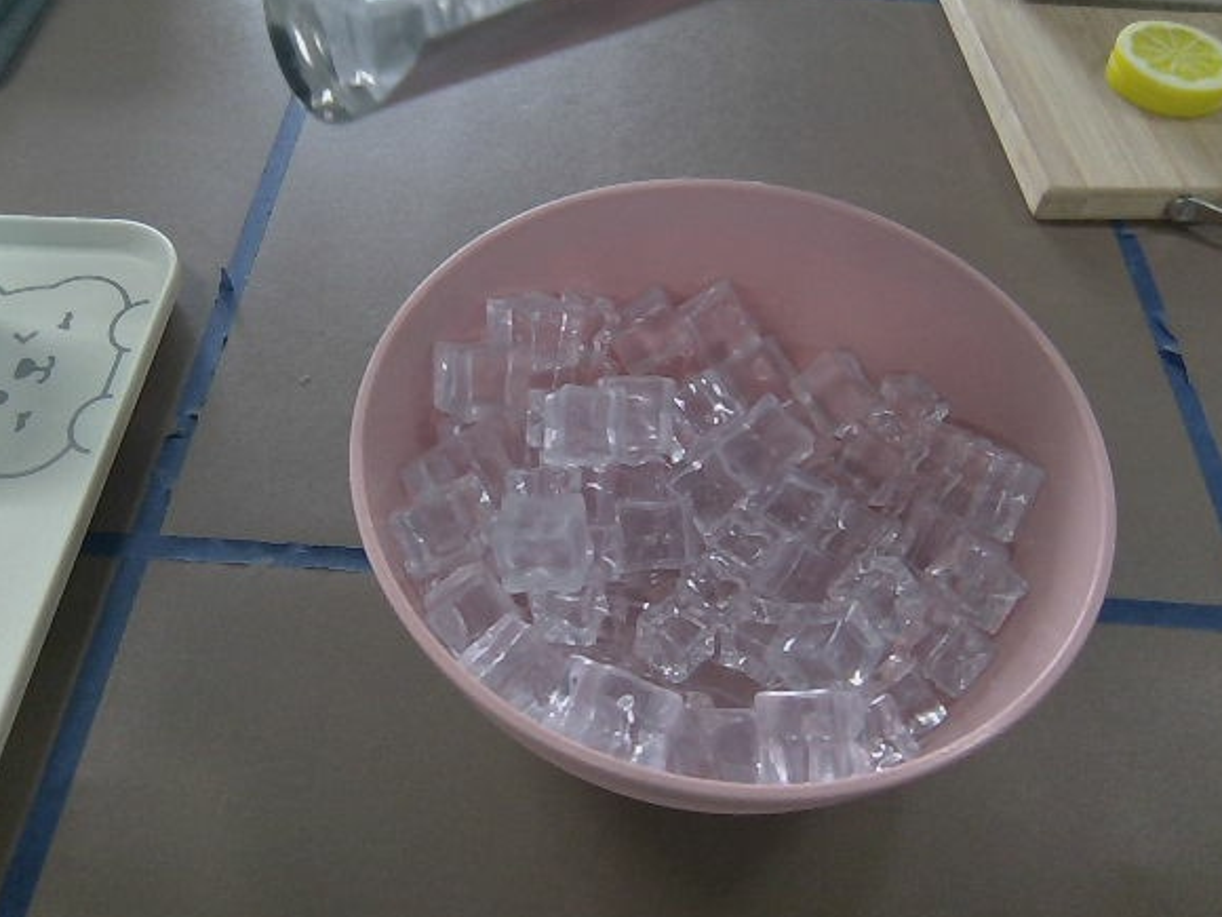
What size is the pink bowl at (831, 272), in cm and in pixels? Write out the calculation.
Actual size ≈ 20.1 cm
Edge pixels: (359, 518), (1108, 471)
Apparent size = √((1108 − 359)² + (518 − 471)²) = 750 px
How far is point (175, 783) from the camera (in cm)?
30.2
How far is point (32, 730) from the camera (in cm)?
31.0
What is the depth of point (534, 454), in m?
0.304
